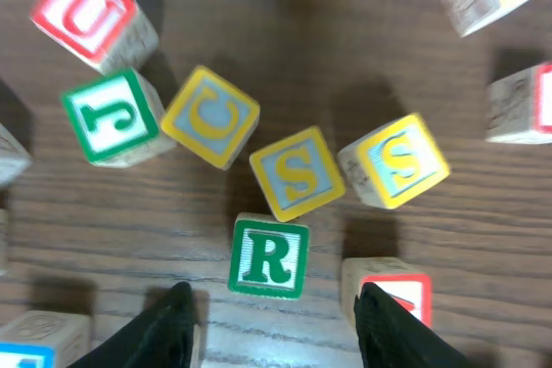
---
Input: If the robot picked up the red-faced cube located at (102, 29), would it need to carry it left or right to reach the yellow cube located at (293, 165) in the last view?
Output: Right.
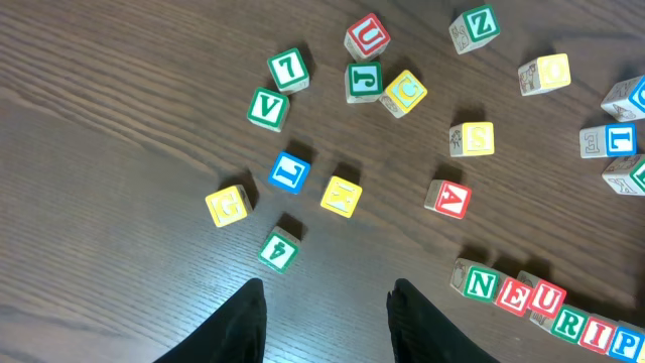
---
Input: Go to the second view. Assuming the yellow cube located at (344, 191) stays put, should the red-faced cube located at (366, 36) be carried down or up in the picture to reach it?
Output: Down.
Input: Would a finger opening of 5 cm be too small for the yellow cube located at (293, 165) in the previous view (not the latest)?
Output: Nope.
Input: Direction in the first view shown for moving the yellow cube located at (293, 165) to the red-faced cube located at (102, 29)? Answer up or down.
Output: Up.
